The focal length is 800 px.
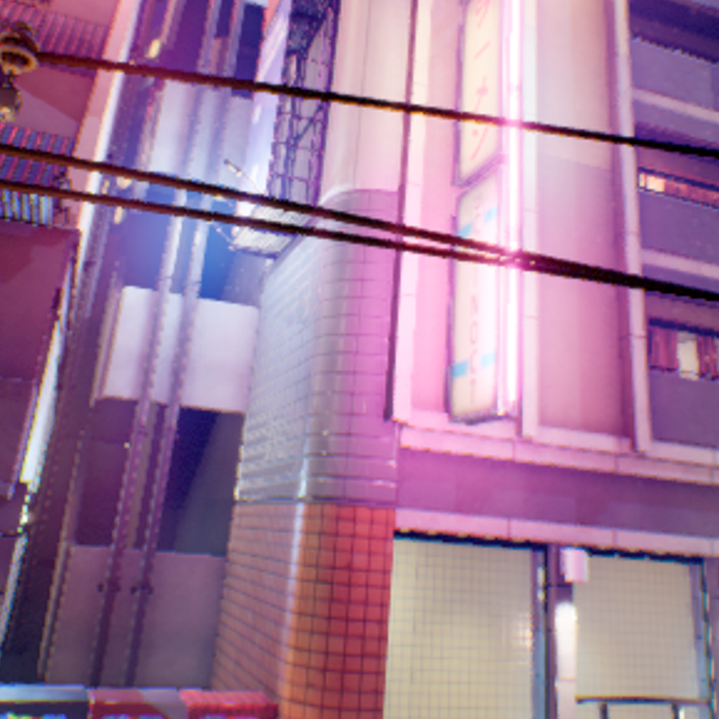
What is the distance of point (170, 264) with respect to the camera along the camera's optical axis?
1531 cm

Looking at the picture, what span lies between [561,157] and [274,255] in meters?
5.74

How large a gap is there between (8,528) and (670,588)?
17.1m

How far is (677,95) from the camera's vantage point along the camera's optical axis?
561 inches

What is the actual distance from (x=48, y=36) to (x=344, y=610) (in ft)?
32.0

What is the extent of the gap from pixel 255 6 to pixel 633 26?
28.0 feet

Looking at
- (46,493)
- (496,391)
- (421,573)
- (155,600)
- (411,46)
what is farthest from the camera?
(421,573)

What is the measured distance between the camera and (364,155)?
12.1 meters

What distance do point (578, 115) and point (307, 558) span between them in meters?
8.58

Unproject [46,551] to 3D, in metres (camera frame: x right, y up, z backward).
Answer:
(-7.63, -4.43, -20.71)

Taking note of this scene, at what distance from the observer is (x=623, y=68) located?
1371 cm

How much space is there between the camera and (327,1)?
14.4m

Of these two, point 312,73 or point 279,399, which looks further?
point 312,73

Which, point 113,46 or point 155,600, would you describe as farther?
point 155,600

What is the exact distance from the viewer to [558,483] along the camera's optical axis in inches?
482

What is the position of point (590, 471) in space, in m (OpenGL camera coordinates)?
(3.48, -1.56, -12.45)

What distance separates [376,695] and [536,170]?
8051mm

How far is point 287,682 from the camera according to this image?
36.1ft

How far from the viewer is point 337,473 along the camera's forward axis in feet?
36.8

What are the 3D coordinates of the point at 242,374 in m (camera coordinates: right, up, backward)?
(-2.28, -0.17, -15.93)

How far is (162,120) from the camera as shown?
16126 millimetres

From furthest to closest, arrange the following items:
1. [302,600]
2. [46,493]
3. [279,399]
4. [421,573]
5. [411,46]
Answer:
[421,573] → [46,493] → [279,399] → [411,46] → [302,600]

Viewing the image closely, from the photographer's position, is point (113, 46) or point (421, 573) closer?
point (113, 46)
